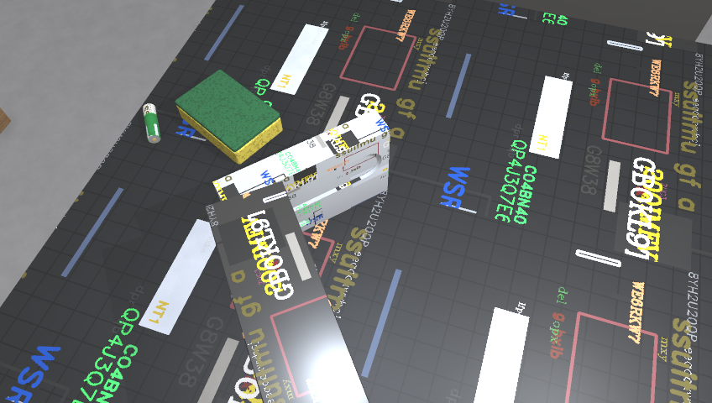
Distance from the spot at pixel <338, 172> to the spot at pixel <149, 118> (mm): 256
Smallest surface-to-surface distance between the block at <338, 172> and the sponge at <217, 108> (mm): 83
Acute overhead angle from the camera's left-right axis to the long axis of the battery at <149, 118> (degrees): 72
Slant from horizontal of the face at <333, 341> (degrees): 0
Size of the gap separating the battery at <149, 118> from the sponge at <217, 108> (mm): 27
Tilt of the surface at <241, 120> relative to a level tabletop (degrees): 0
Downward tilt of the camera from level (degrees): 58
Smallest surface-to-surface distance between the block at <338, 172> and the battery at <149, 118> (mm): 161
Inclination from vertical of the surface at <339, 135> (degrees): 90
